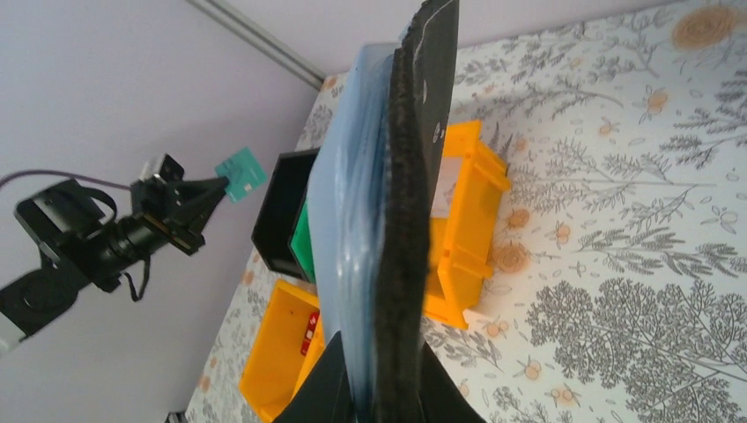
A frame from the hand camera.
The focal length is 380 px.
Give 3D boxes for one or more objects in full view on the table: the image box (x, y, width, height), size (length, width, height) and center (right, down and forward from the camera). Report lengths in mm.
1. yellow plastic bin: [424, 121, 87, 208]; [175, 67, 78]; [79, 16, 360] mm

